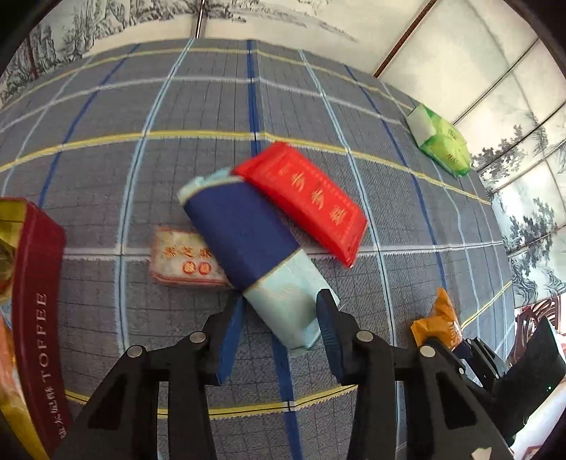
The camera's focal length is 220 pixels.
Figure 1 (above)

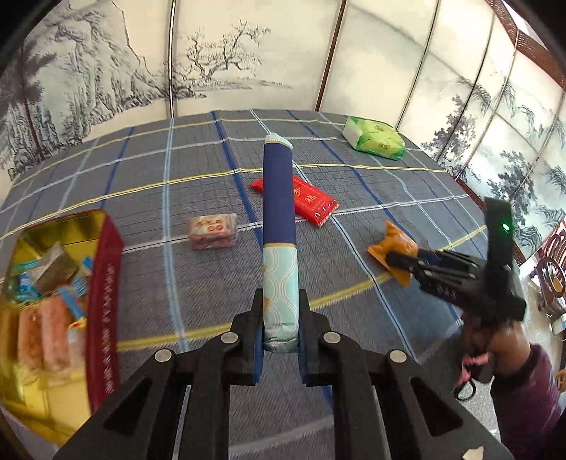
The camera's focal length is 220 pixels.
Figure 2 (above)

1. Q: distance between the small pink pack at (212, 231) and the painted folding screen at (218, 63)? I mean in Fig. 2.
22.2 inches.
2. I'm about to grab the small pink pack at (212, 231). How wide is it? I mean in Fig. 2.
1.4 inches.
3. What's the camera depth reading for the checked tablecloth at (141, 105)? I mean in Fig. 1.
6.3 inches.
